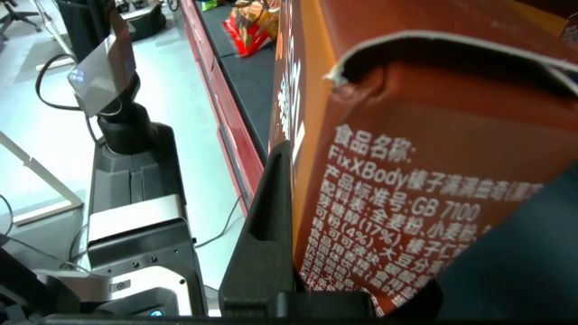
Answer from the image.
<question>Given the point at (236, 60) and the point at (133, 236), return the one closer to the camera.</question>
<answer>the point at (133, 236)</answer>
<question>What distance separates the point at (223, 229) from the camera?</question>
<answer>133 centimetres</answer>
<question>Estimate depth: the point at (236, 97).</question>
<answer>46 centimetres</answer>
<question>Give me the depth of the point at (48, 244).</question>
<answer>140 centimetres</answer>
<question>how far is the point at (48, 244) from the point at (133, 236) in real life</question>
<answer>137 centimetres</answer>
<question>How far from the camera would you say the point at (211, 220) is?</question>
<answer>136 centimetres</answer>
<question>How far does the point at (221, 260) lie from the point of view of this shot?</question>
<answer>124 centimetres</answer>
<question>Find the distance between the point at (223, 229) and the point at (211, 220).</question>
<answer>8 centimetres</answer>
